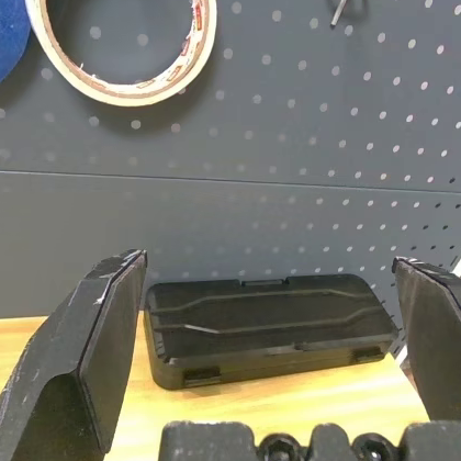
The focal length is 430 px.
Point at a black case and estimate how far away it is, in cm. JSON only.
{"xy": [213, 332], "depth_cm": 32.9}
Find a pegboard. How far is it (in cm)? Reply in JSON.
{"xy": [415, 102], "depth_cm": 32.1}
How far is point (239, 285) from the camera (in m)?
0.376
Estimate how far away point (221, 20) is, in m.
0.245
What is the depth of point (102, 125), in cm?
26.1
